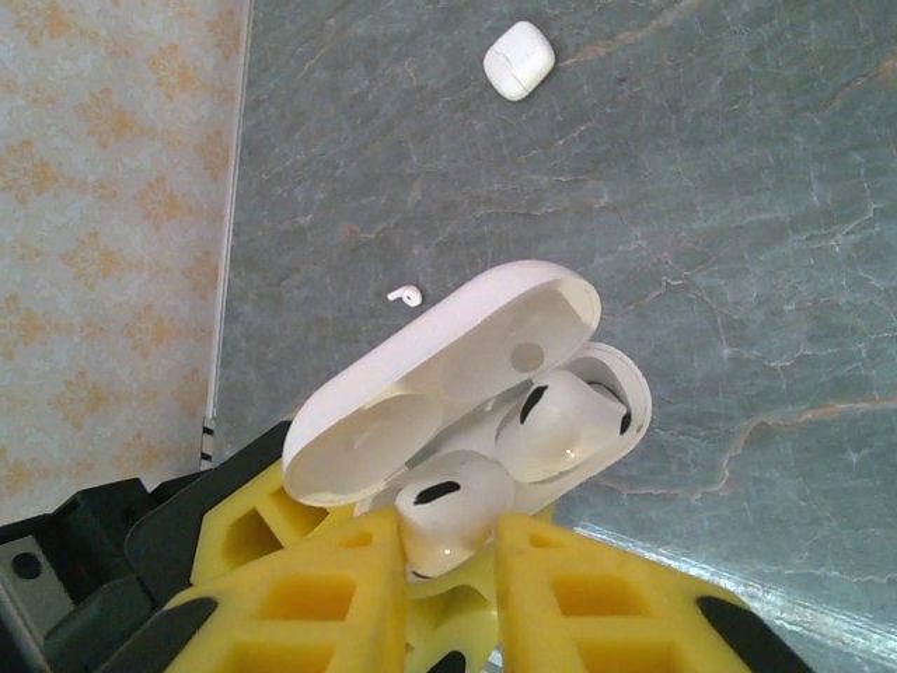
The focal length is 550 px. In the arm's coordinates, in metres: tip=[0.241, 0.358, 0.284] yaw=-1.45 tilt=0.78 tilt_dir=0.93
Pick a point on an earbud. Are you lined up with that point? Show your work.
Earbud: pixel (565, 419)
Where the gripper would land, going straight down: (456, 538)
Offset right in the image ~ 0.019 m
Offset up in the image ~ 0.021 m
Image right, in the arm's axes = (cos(yaw), sin(yaw)) = (cos(-1.45), sin(-1.45)) = (0.121, -0.993)
Image up, in the arm's axes = (-sin(yaw), cos(yaw)) = (0.993, 0.121)
Move = offset right * image right + offset up * image up = 0.019 * (0.121, -0.993) + 0.021 * (0.993, 0.121) = (0.023, -0.016) m
Target = tip + move = (0.241, 0.358) + (0.023, -0.016) = (0.264, 0.342) m
Distance to move = sqrt(0.023**2 + (-0.016)**2) = 0.028 m
Lined up (within 0.02 m)? 0.028 >= 0.02, so no
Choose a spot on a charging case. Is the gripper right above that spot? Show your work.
Charging case: pixel (425, 400)
Where the gripper would land, going straight down: (456, 538)
Offset right in the image ~ 0.000 m
Offset up in the image ~ 0.023 m
Image right, in the arm's axes = (cos(yaw), sin(yaw)) = (cos(-1.45), sin(-1.45)) = (0.121, -0.993)
Image up, in the arm's axes = (-sin(yaw), cos(yaw)) = (0.993, 0.121)
Move = offset right * image right + offset up * image up = 0.000 * (0.121, -0.993) + 0.023 * (0.993, 0.121) = (0.023, 0.003) m
Target = tip + move = (0.241, 0.358) + (0.023, 0.003) = (0.264, 0.361) m
Distance to move = sqrt(0.023**2 + 0.003**2) = 0.023 m
Lined up (within 0.02 m)? 0.023 >= 0.02, so no
